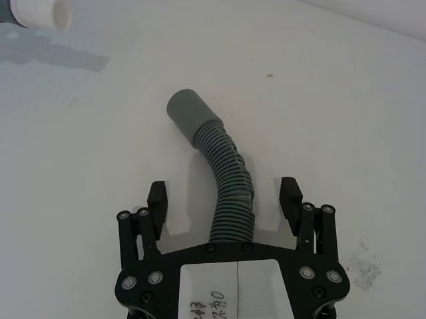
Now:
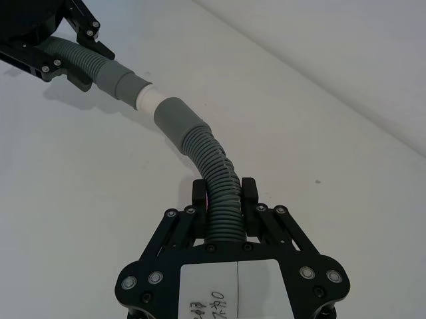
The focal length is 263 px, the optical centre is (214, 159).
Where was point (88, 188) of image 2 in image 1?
[9, 137]
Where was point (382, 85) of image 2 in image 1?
out of view
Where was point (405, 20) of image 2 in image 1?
out of view
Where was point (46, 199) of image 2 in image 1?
out of view
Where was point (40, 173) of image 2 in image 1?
out of view
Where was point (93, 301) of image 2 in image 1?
[32, 239]
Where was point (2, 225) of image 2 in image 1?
out of view
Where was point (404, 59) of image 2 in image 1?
out of view
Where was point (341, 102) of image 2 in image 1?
out of view
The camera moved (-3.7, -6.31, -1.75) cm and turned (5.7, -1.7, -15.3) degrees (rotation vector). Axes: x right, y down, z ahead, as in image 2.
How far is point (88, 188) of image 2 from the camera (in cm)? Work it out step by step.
Match in image 1: (9, 137)
Lens distortion: small
Corrected for the turn = (9, 137) rotated by (-5.7, 1.7, 15.3) degrees = (33, 113)
Shift in y = 113 - 188 = -75 px
Pixels from centre = 113 - 159 = -46 px
Depth = (focal length · move down - pixels from centre · move ahead) / shift = (263 · (-6.31) - (-46) · (-1.75)) / (-75) = (-1659.53 - 80.5) / (-75) = -1740.03 / (-75) = 23.2 cm
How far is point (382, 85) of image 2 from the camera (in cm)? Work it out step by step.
Match in image 1: out of view, so can't triangulate
Depth ≈ 31.8 cm
